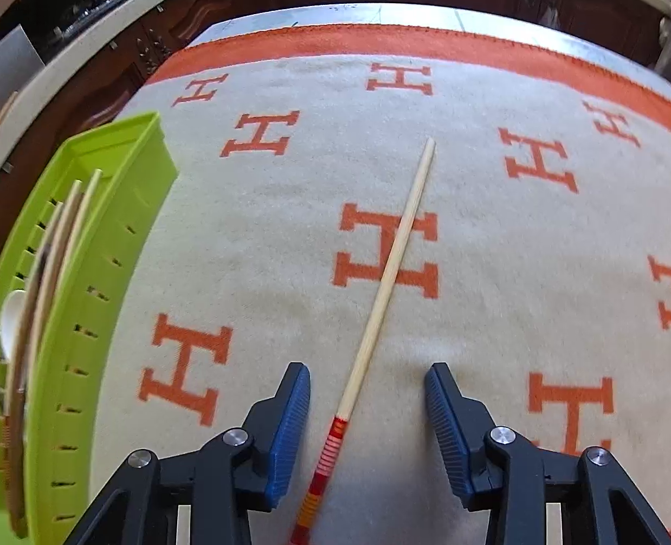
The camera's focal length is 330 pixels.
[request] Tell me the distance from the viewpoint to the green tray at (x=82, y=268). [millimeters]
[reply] approx. 128mm
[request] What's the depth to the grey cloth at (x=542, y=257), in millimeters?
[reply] approx. 138mm
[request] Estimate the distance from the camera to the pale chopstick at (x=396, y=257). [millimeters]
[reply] approx. 146mm
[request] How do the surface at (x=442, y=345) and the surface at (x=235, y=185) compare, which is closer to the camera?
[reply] the surface at (x=442, y=345)
